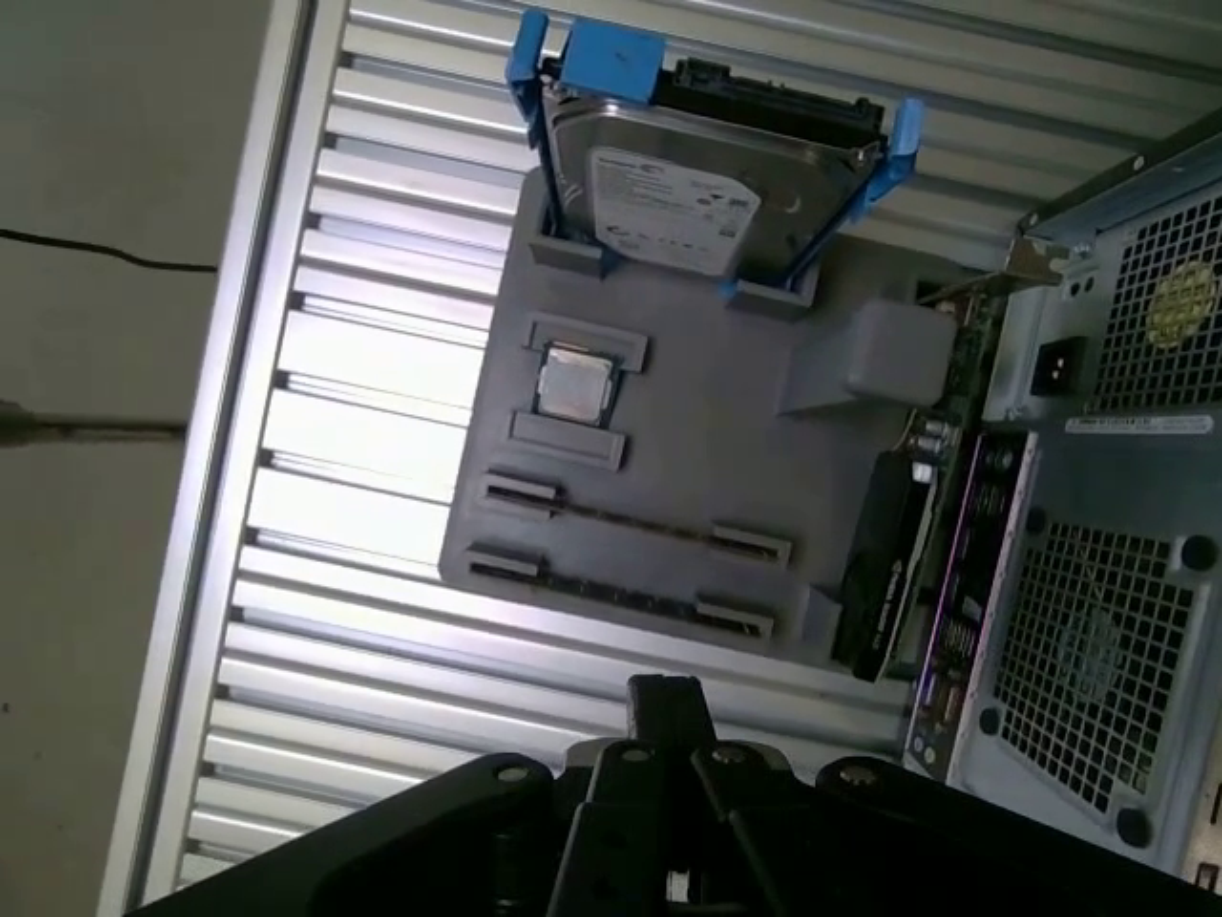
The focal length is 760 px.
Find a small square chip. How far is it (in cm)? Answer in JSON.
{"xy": [573, 383], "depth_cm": 35.3}
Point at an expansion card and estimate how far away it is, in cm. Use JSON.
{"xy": [894, 566], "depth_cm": 29.1}
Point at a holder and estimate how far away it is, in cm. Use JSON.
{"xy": [631, 526], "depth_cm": 36.1}
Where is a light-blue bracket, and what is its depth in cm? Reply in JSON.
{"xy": [879, 174], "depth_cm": 22.0}
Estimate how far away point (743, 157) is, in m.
0.225
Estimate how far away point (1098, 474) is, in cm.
26.6
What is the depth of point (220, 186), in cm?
116.6
